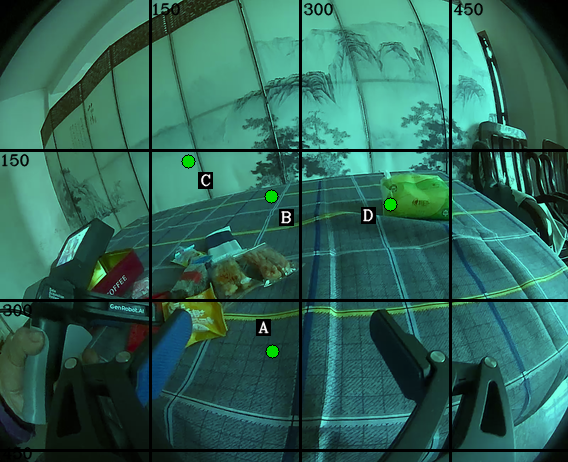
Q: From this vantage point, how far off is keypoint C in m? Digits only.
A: 1.189
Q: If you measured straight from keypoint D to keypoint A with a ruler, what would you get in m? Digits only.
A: 0.298
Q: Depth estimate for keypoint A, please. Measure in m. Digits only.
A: 0.180
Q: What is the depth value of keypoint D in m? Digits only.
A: 0.333
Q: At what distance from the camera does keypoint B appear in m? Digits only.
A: 0.615
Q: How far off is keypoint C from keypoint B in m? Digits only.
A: 0.875
